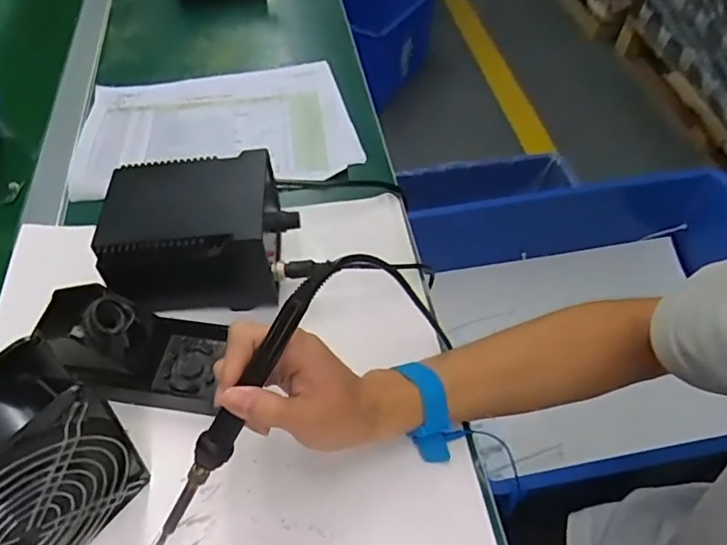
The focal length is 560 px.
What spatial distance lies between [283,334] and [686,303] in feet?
0.921

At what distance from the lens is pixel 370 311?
51.7 cm

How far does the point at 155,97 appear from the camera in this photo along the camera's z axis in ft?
2.231

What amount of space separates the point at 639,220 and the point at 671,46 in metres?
0.919

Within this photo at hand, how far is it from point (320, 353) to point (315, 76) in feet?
1.495

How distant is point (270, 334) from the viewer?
0.324 meters

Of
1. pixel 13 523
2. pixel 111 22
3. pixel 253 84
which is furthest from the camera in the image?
pixel 111 22

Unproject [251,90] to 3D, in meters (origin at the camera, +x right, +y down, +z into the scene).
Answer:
(-0.141, -0.227, 0.709)

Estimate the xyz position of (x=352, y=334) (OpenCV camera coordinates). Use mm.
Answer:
(-11, 58, 525)

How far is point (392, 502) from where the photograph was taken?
0.390 meters

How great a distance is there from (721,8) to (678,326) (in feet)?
4.181

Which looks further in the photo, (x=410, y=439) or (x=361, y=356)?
(x=361, y=356)

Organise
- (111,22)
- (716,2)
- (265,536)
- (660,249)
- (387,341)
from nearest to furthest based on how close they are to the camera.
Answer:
(265,536)
(387,341)
(111,22)
(660,249)
(716,2)

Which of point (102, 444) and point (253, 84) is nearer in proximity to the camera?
point (102, 444)

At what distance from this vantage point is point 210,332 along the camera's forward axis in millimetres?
459

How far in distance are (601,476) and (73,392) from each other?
1.670 ft

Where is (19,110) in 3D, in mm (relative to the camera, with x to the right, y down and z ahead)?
(-1166, -549, 1854)

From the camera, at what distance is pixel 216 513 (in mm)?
381

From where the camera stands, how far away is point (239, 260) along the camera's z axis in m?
0.449

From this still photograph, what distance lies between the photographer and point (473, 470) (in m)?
0.404

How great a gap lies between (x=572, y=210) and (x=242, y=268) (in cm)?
58.3

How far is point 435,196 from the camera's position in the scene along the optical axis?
129.5 cm

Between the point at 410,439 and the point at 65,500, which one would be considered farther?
the point at 410,439
